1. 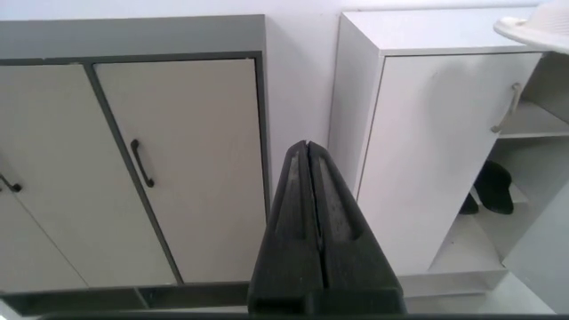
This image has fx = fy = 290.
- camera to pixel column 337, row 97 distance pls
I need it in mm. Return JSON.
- {"answer_mm": 683}
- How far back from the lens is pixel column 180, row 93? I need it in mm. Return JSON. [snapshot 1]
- {"answer_mm": 429}
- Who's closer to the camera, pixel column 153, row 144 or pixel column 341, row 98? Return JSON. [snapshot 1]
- {"answer": "pixel column 153, row 144"}
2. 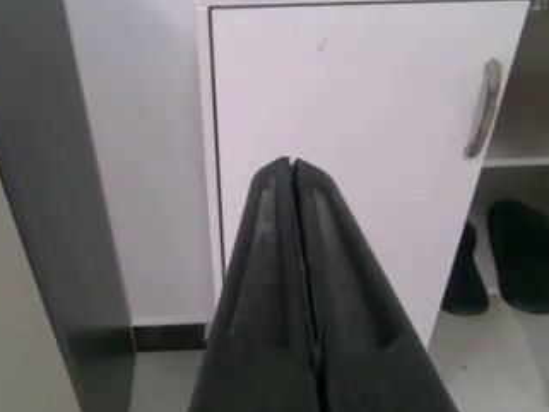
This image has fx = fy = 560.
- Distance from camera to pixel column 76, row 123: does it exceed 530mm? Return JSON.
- {"answer": true}
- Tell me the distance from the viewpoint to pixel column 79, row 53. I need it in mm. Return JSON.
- {"answer_mm": 677}
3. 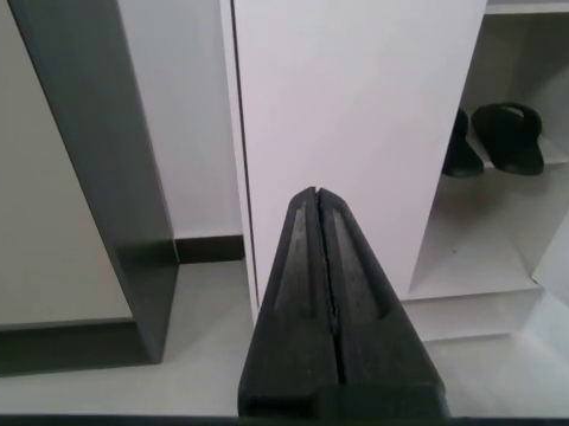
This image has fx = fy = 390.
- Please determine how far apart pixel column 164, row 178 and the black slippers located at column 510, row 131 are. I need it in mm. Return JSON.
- {"answer_mm": 591}
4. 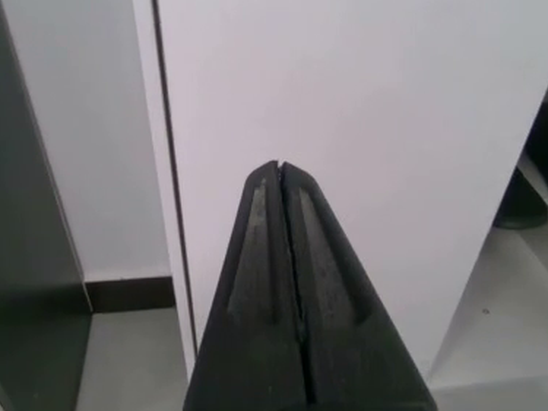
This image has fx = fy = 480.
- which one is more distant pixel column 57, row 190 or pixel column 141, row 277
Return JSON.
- {"answer": "pixel column 141, row 277"}
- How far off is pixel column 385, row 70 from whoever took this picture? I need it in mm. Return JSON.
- {"answer_mm": 280}
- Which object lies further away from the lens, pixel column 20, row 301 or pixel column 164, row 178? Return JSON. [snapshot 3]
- {"answer": "pixel column 164, row 178"}
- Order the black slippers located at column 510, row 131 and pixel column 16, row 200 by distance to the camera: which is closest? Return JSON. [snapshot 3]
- {"answer": "pixel column 16, row 200"}
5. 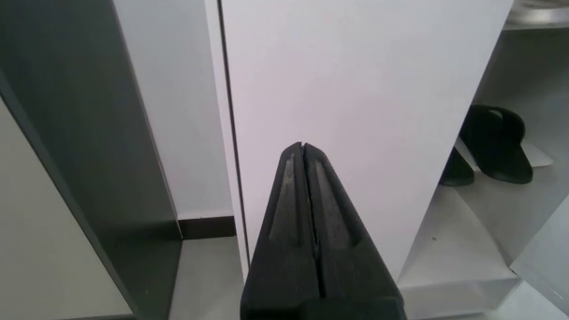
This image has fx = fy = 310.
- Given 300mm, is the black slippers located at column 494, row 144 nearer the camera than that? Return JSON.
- {"answer": false}
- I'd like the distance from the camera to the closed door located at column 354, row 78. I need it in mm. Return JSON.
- {"answer_mm": 274}
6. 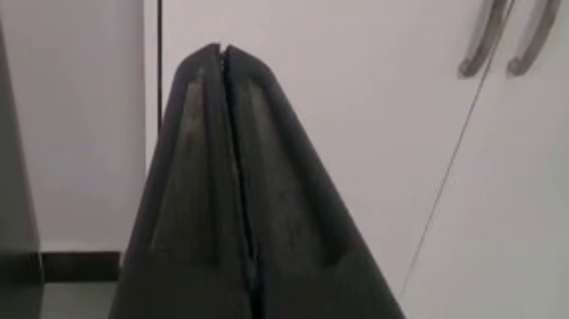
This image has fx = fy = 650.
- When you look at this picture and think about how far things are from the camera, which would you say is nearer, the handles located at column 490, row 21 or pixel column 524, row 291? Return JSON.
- {"answer": "handles located at column 490, row 21"}
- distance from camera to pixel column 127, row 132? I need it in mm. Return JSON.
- {"answer_mm": 827}
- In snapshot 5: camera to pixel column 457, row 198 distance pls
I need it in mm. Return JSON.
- {"answer_mm": 673}
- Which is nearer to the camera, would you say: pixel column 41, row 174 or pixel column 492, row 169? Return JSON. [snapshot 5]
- {"answer": "pixel column 41, row 174"}
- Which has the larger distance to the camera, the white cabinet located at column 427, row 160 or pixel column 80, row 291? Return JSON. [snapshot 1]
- {"answer": "pixel column 80, row 291"}
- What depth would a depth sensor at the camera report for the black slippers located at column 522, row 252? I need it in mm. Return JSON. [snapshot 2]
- {"answer_mm": 764}
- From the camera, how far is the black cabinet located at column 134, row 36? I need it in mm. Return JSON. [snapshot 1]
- {"answer_mm": 478}
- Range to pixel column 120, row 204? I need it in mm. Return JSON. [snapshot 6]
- {"answer_mm": 921}
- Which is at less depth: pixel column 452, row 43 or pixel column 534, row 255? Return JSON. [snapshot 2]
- {"answer": "pixel column 452, row 43"}
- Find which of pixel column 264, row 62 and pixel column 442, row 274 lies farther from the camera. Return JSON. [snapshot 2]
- {"answer": "pixel column 442, row 274"}
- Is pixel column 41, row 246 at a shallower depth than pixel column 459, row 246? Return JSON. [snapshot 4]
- {"answer": false}
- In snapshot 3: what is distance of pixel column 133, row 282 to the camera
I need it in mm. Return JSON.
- {"answer_mm": 571}
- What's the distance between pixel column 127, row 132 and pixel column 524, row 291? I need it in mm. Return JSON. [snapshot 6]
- {"answer_mm": 475}
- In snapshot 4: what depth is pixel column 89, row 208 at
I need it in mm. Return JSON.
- {"answer_mm": 632}
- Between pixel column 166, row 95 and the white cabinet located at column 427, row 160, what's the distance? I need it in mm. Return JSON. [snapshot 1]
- {"answer_mm": 454}
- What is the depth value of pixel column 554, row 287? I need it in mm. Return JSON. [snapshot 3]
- {"answer_mm": 615}
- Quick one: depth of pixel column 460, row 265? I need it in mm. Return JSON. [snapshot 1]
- {"answer_mm": 828}
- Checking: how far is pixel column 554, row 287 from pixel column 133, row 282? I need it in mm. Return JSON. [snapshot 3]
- {"answer_mm": 647}
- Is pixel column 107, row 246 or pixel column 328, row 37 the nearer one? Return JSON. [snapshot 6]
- {"answer": "pixel column 328, row 37"}
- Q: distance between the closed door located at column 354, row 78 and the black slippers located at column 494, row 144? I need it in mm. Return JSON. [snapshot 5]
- {"answer_mm": 331}
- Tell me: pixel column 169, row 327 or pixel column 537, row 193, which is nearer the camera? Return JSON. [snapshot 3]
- {"answer": "pixel column 537, row 193"}
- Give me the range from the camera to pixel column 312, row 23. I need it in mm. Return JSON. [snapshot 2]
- {"answer_mm": 407}
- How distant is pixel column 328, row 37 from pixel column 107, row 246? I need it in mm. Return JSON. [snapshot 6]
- {"answer_mm": 643}
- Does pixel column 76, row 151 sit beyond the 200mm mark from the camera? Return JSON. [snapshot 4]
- {"answer": true}
